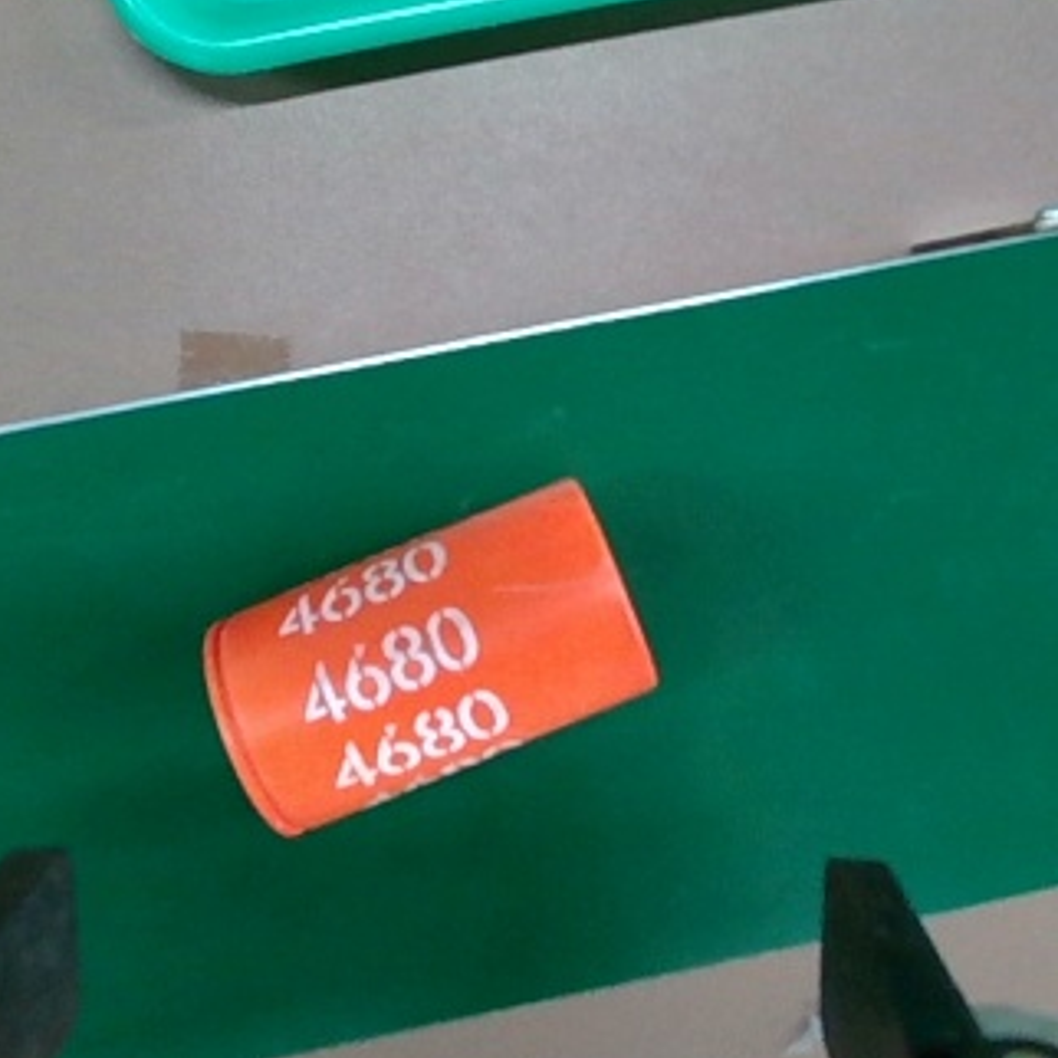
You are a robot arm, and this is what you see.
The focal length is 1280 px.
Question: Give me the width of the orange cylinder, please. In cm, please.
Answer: 4.0

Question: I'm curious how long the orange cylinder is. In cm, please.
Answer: 7.4

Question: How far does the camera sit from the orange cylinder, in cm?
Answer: 21.8

